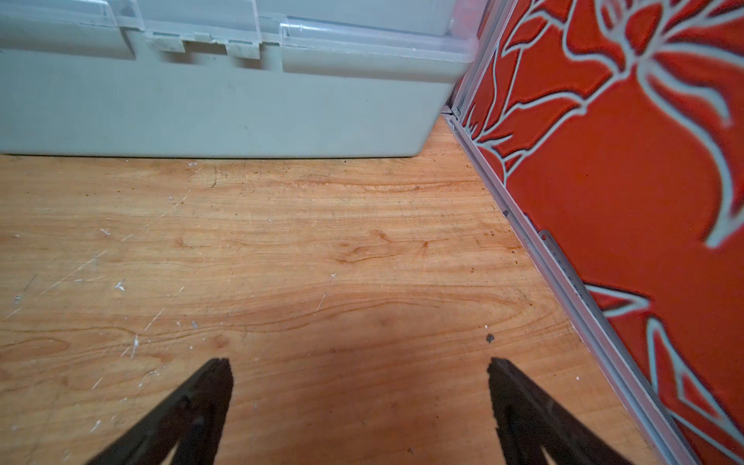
Should the gripper go up or down in the onboard camera view so it's aimed squarely at the storage box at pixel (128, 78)?
Answer:
up
What is the forward (approach-axis) distance from the jaw tips to the storage box?
Answer:
147 millimeters
Tell me the sideways distance I'd have to cover to line up with the storage box.
Answer:
171 millimeters left
